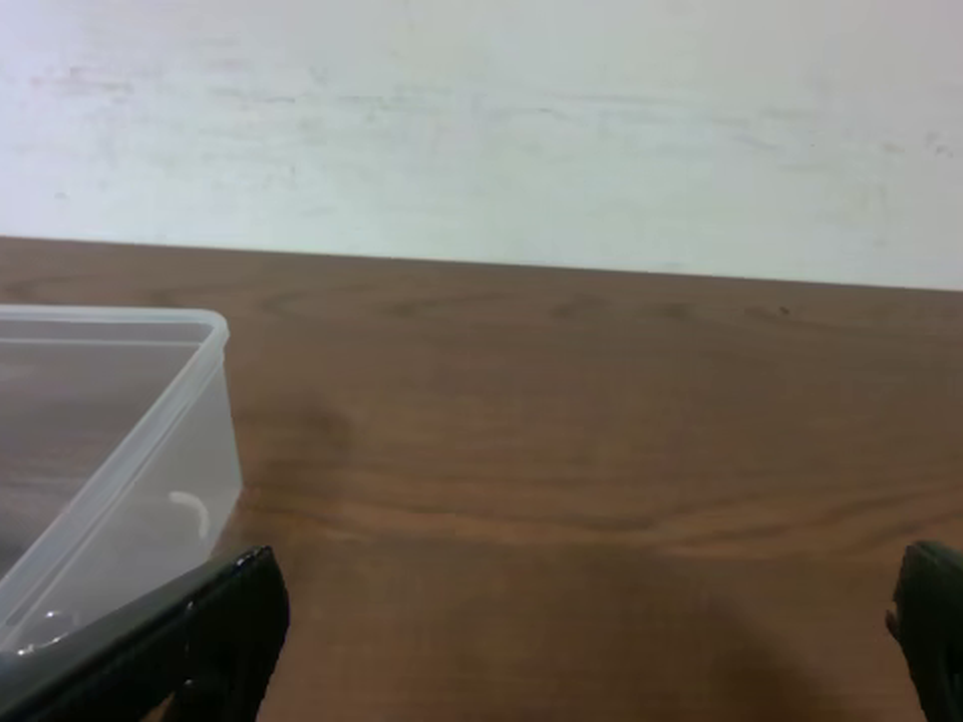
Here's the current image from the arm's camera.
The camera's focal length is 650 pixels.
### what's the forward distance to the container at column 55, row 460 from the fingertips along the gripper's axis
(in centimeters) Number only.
22.2

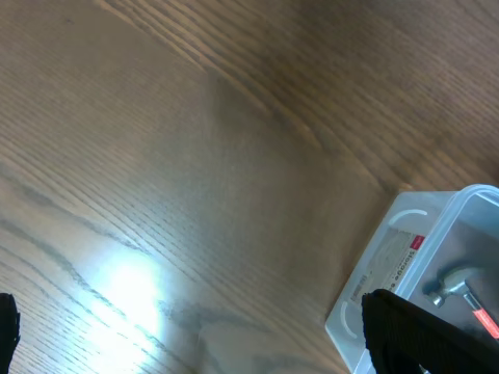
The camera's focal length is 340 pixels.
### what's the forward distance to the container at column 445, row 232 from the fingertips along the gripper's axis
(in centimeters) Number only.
13.5

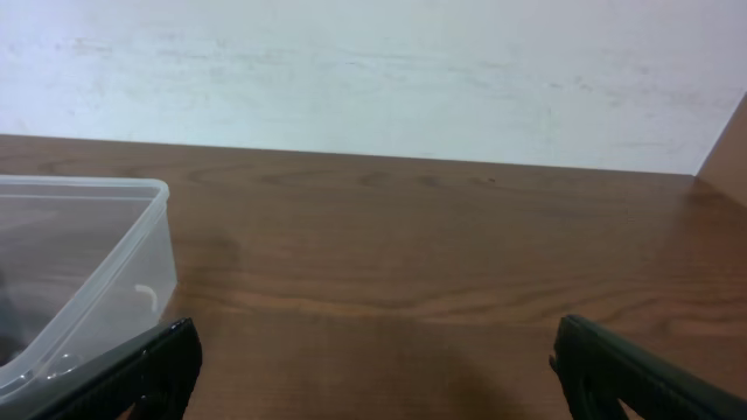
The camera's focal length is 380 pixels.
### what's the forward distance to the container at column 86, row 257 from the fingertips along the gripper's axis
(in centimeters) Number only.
22.5

